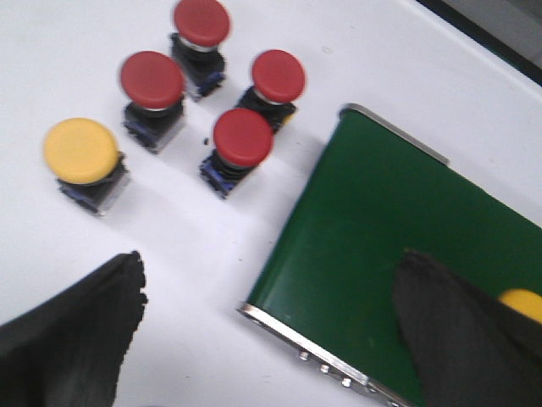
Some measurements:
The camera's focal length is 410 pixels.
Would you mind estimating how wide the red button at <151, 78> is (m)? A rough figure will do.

0.04 m

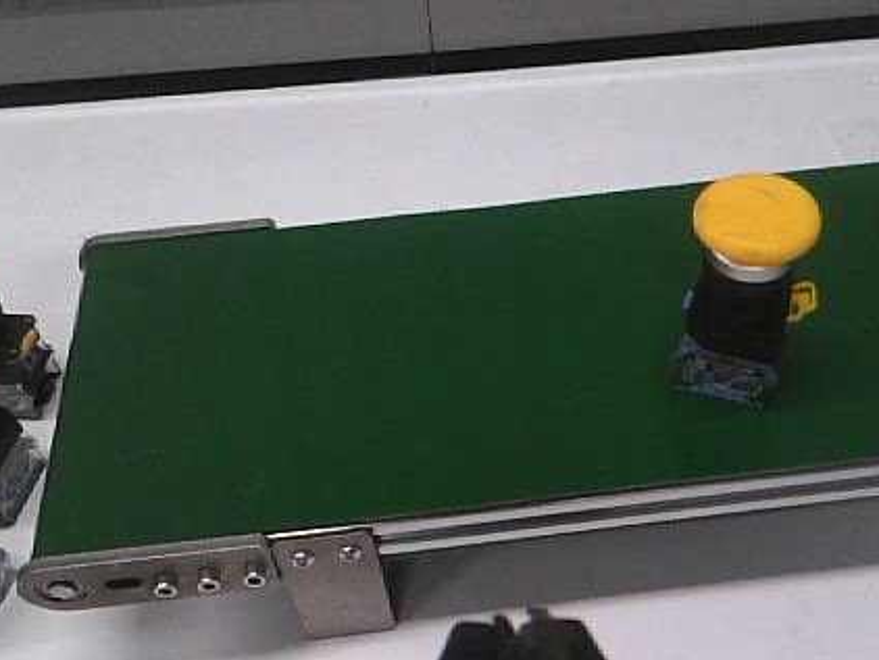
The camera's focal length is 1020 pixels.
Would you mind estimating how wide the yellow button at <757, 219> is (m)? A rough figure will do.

0.04 m

